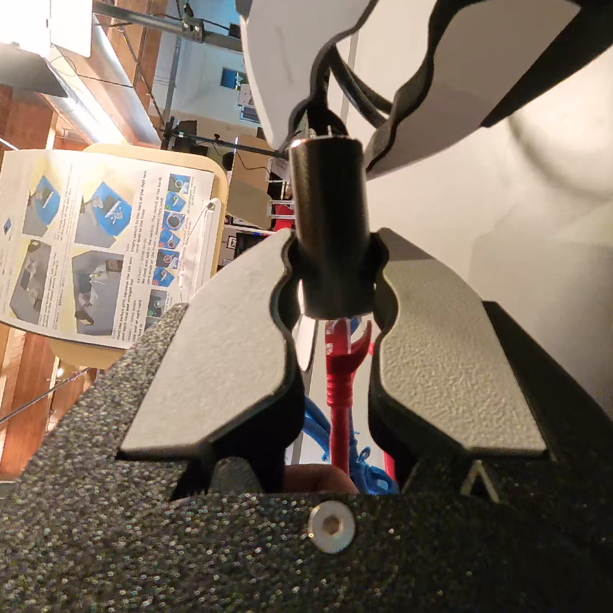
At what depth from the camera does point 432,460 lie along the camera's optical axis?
0.063 metres

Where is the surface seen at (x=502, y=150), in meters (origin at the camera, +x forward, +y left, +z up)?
(0.168, -0.093, 0.075)

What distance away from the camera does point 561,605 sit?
4.5 centimetres

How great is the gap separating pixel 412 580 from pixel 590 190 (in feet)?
0.435

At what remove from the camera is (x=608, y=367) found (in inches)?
4.42

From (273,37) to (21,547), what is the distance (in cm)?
11.7

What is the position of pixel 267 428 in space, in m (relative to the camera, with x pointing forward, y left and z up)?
(0.074, 0.007, -0.021)

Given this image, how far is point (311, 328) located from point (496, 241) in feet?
1.204

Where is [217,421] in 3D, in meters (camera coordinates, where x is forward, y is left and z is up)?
(0.070, 0.015, -0.019)

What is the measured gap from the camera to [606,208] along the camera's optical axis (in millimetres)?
114

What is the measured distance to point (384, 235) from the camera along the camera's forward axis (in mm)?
117

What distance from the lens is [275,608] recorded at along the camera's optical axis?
0.048m

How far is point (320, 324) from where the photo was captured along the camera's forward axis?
0.492 meters

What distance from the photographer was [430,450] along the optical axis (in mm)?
67

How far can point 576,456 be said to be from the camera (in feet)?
0.201

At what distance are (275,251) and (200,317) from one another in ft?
0.102
